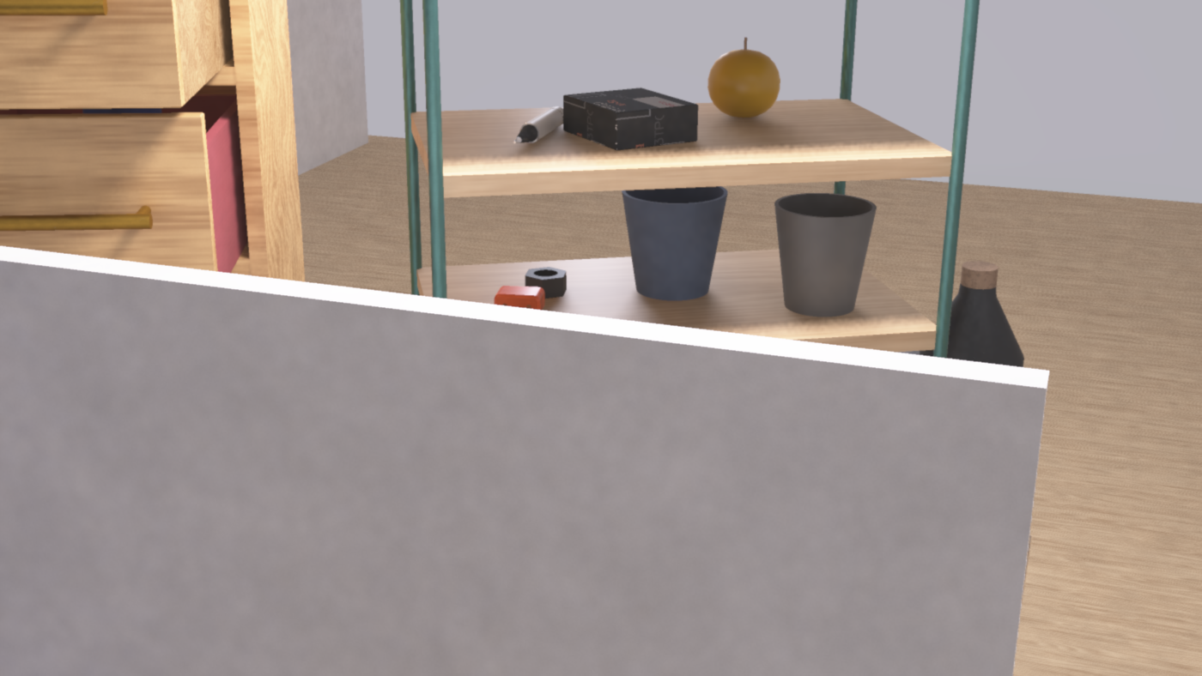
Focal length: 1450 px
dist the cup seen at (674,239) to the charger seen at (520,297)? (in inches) 5.2
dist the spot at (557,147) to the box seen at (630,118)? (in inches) 2.4
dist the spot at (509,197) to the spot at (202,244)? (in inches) 167.6
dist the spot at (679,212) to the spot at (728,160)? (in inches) 4.1
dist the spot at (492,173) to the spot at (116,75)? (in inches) 10.1
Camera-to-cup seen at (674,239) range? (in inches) 46.0
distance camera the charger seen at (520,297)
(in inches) 45.1
